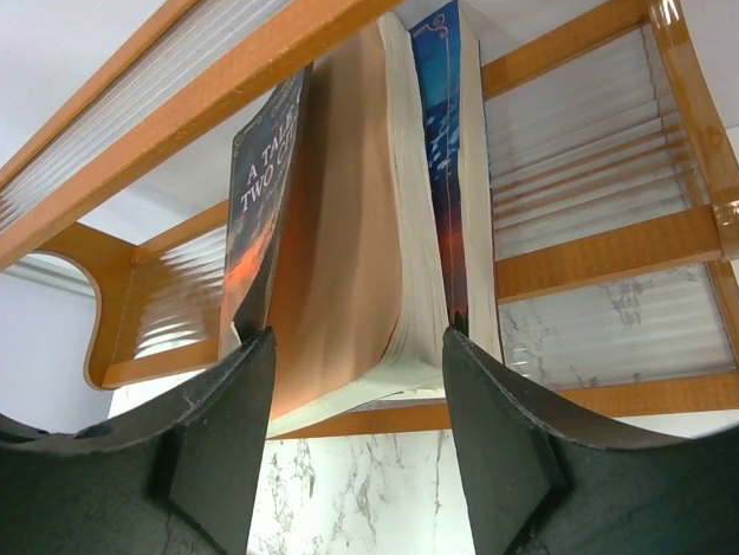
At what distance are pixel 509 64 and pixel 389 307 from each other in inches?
6.88

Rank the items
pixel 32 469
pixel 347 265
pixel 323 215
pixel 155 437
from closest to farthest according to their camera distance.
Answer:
pixel 32 469
pixel 155 437
pixel 347 265
pixel 323 215

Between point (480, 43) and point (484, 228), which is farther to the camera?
point (480, 43)

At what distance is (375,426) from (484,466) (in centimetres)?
30.8

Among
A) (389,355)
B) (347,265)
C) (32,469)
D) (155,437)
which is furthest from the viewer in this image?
(347,265)

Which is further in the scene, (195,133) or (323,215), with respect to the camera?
(323,215)

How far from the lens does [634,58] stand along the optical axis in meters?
0.224

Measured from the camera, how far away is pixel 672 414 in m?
0.292

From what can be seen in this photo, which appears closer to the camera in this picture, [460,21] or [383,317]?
[383,317]

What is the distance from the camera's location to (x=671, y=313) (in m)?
0.310

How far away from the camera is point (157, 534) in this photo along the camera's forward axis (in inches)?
2.58

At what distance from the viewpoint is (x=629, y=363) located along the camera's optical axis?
314mm

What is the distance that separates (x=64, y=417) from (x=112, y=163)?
68.4 centimetres

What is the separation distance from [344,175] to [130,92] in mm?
123

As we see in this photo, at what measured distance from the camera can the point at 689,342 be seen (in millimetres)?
297

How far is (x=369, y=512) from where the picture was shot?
1.296 ft

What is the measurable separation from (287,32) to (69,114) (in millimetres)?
221

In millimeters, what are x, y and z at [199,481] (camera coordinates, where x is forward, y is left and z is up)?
(80, 30, -35)

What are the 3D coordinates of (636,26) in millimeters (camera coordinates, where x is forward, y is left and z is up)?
(224, -130, 122)

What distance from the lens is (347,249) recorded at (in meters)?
0.194

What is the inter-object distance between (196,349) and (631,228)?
300mm

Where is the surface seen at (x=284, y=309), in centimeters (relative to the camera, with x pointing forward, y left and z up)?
(21.3, 3.9, -1.5)

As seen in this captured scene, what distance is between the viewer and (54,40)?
30.0 centimetres
